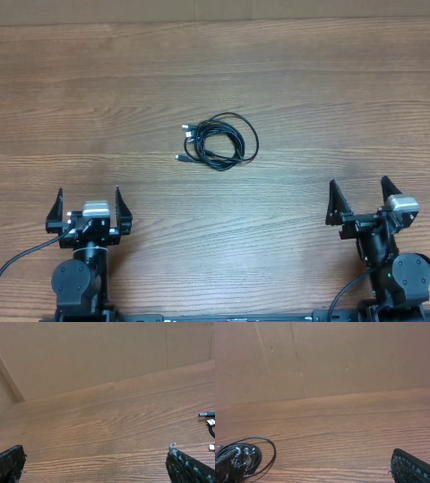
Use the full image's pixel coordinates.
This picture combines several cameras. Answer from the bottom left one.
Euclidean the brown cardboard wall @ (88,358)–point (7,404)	44.3 centimetres.
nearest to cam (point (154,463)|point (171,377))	Point (154,463).
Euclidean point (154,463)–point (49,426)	32.6 centimetres.
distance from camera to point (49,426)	44.7 centimetres.
